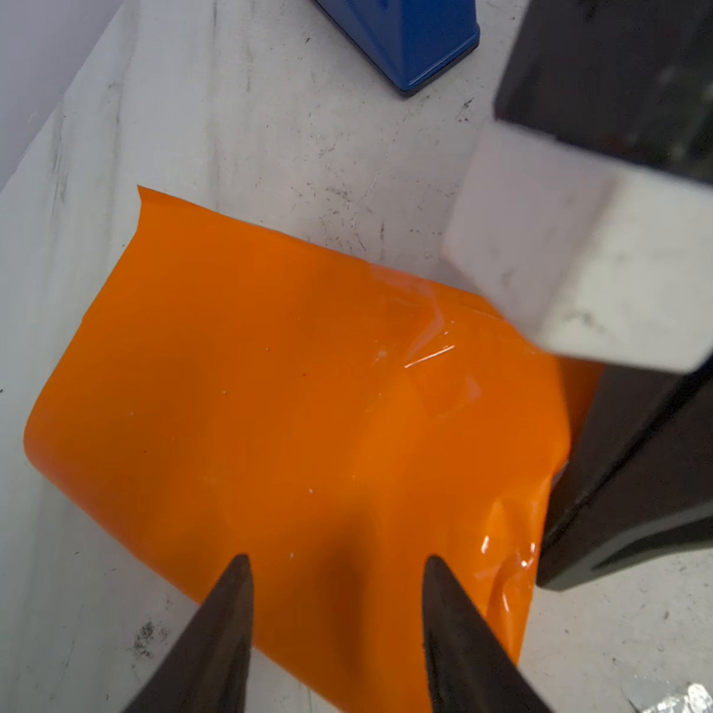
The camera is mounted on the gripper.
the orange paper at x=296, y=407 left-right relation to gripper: left
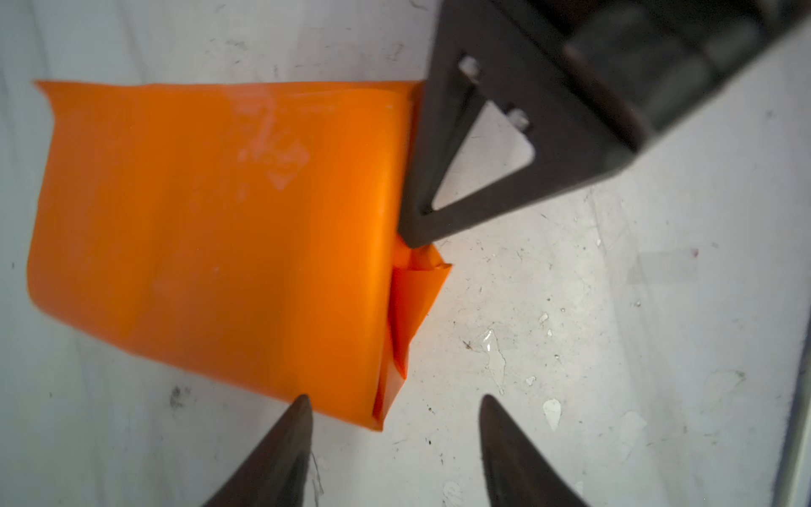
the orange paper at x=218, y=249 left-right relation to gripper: left
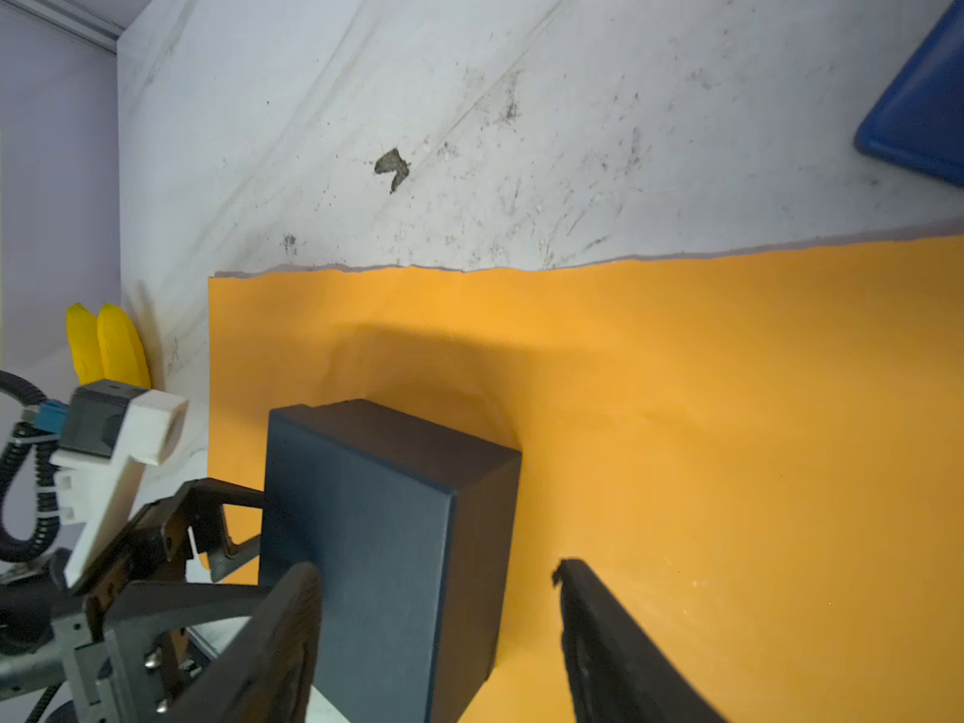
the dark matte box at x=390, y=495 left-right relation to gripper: left
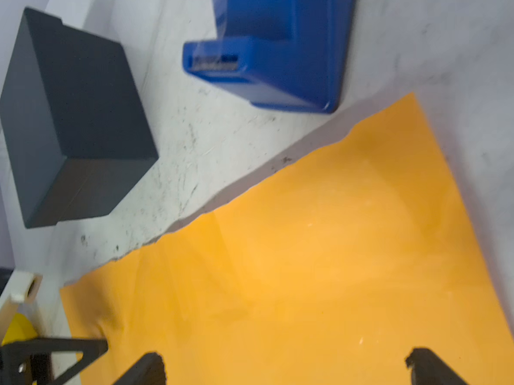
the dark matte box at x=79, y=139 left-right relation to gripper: left
